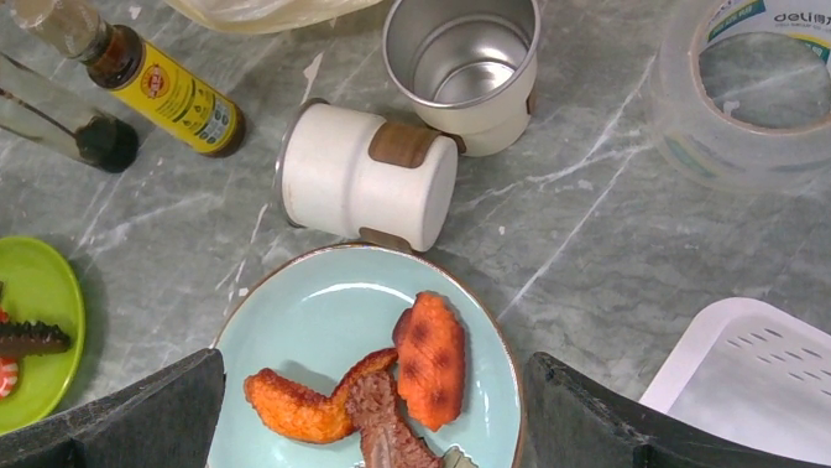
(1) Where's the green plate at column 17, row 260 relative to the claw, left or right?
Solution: Left
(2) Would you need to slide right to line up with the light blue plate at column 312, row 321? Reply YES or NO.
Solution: NO
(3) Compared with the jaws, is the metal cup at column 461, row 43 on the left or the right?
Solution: Right
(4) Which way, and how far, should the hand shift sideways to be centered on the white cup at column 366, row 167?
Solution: 0.9 cm left
